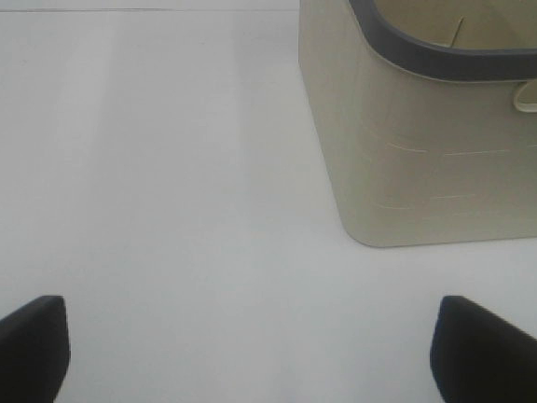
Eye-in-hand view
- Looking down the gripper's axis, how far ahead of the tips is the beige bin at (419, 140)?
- 198 mm
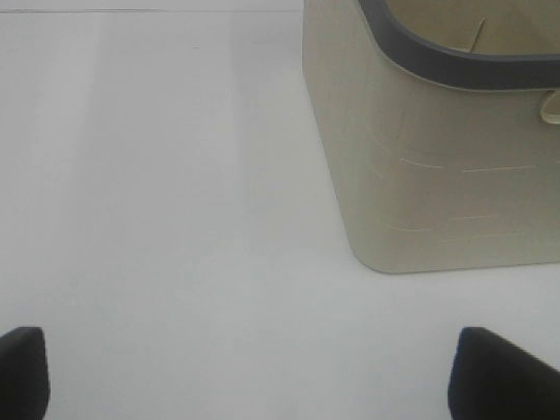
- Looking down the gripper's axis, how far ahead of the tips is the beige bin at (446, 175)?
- 208 mm
